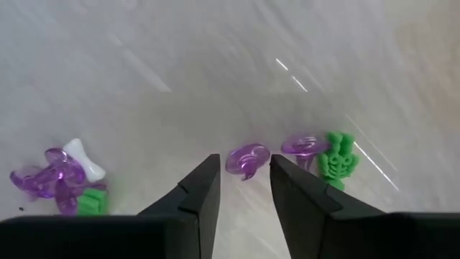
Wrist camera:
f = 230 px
Query: Sweeping the purple trinket away from the green skeleton means moving it which way in the image, right or left?
Result: left
Query: Suppose the purple trinket is rotated so it points at the green skeleton. Does it then point left or right in the camera's view?
Result: right
